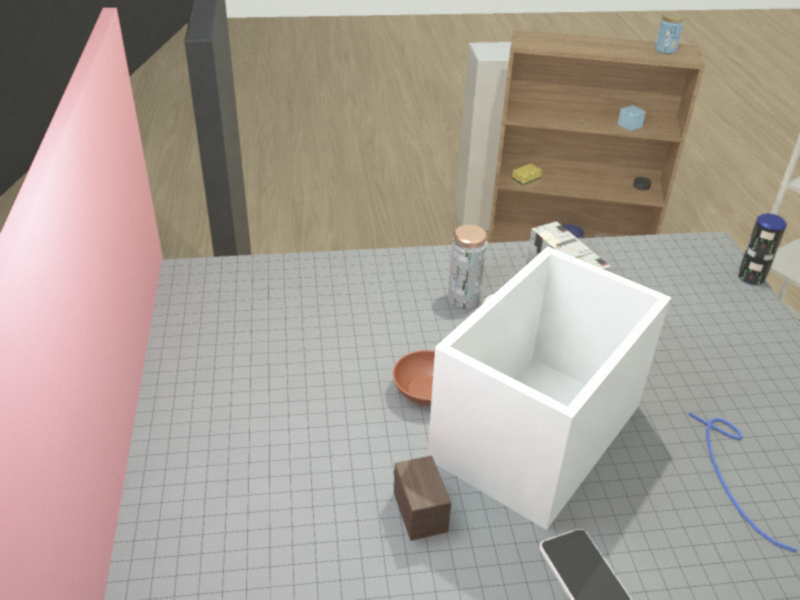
As for the point at x=411, y=234 and the jar seen at x=467, y=266, the farther away is the point at x=411, y=234.
From the lens, the block seen at x=421, y=497 is about one hundred seven centimetres away.
In camera coordinates, the point at x=479, y=446 has a depth of one hundred eleven centimetres.
The depth of the can seen at x=762, y=248 is one hundred fifty-one centimetres.
From the camera's viewpoint, the farther of the point at x=547, y=388 and the point at x=785, y=261 is the point at x=785, y=261.
